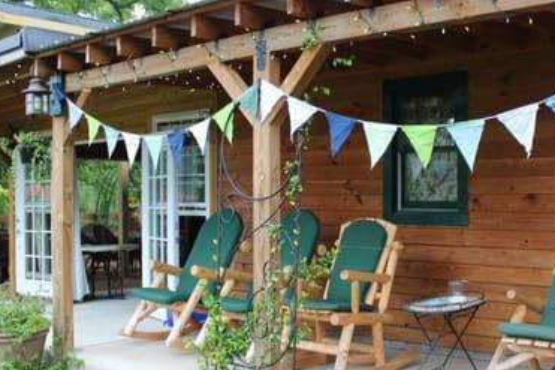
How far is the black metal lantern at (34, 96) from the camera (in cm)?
512.5
